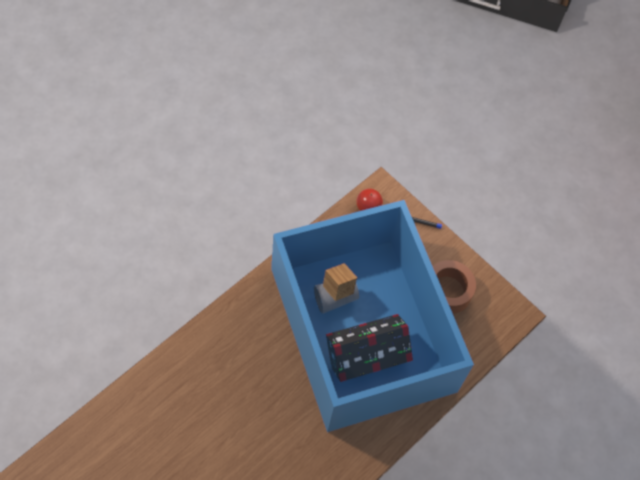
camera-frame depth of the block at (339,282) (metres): 2.13
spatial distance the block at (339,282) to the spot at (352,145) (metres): 1.25
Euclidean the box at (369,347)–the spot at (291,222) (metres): 1.12
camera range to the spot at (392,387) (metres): 1.97
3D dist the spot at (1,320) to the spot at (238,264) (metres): 0.72
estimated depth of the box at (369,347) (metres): 2.10
